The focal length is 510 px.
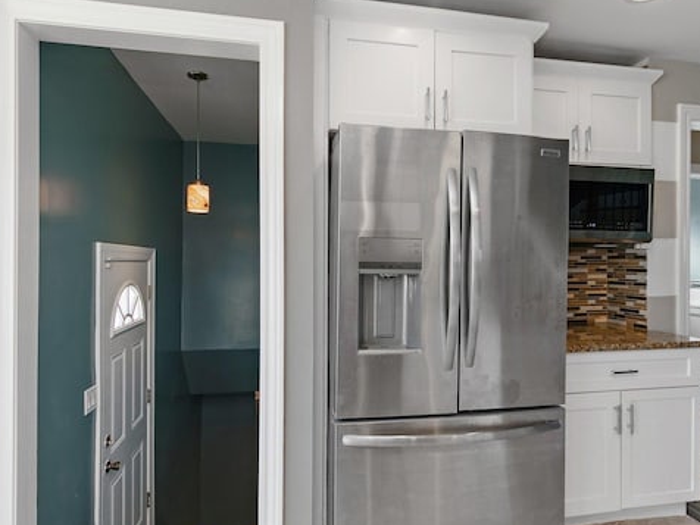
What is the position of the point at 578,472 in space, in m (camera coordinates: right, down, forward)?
(1.13, 1.04, 2.47)

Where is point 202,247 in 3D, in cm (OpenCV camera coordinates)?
(-150, -15, 517)

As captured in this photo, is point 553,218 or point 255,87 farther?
point 255,87

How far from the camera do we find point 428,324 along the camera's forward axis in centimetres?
191

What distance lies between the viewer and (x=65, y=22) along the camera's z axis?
1.80m

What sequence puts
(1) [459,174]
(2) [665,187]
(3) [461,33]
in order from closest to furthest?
1. (1) [459,174]
2. (3) [461,33]
3. (2) [665,187]

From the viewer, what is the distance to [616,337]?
2.69 m

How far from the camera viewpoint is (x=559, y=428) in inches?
80.7

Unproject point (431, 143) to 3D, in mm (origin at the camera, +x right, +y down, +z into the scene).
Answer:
(308, -448, 1908)

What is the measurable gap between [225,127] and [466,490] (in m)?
3.65

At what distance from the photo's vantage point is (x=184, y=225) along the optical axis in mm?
5148

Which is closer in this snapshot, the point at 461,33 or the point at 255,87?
the point at 461,33

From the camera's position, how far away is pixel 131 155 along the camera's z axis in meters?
3.05

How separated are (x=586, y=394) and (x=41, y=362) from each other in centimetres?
241

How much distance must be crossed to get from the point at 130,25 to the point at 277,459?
1.69m

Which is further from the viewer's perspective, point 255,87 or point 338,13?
point 255,87

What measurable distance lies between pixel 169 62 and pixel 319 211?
1.49 metres

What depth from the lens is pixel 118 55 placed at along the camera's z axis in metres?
2.72

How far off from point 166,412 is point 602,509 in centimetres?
320

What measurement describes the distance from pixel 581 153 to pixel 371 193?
1.53m

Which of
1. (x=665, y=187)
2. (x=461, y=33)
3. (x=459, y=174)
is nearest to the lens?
(x=459, y=174)

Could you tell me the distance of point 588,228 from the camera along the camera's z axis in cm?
274

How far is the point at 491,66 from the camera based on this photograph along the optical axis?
2.38m
